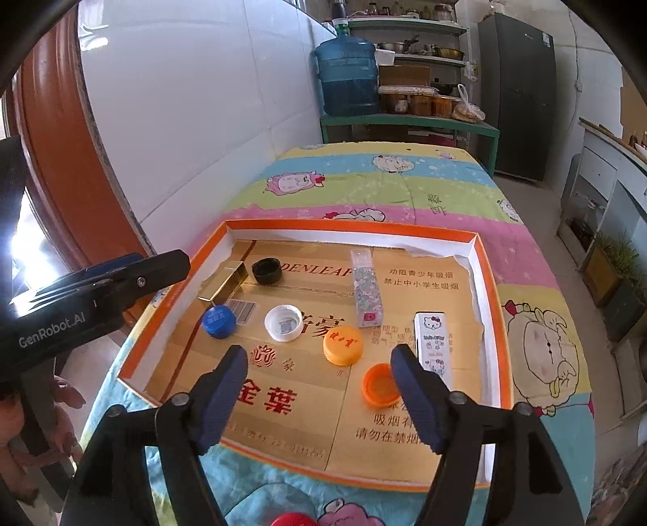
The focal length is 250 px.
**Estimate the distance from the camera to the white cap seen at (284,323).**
20.1 centimeters.

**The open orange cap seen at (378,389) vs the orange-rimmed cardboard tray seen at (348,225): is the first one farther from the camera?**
No.

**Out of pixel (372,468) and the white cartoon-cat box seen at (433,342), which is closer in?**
Pixel (372,468).

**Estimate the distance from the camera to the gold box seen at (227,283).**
23.5 centimeters.

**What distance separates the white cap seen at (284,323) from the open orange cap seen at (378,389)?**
9.2 centimeters.

